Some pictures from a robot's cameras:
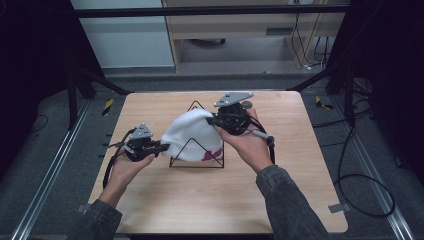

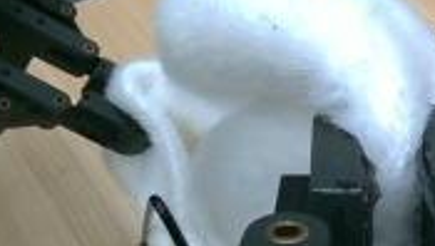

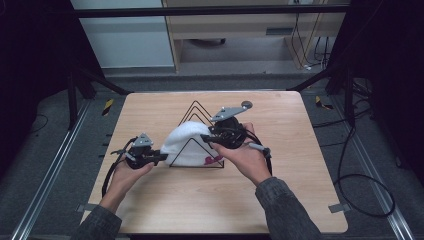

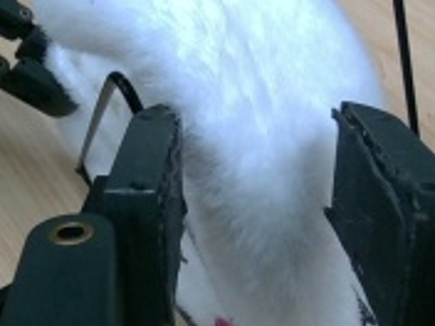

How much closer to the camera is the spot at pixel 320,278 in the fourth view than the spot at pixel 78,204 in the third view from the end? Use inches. 9.3 inches
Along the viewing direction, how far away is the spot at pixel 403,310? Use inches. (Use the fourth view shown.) 3.1 inches
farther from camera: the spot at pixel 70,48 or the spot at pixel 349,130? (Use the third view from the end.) the spot at pixel 70,48
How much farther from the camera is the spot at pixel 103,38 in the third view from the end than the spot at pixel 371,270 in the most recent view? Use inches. 15.7 inches
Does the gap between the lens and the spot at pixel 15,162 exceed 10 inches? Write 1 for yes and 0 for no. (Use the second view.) 1
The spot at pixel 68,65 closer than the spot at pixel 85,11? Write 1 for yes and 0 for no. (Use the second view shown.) 1
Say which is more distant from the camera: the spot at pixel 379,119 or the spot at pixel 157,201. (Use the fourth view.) the spot at pixel 379,119
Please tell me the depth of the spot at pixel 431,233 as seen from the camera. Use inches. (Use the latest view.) 2.9 inches
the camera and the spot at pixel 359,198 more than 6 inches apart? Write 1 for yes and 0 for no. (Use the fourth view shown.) 0
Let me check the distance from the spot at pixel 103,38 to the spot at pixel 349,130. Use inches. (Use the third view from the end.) 16.4 inches
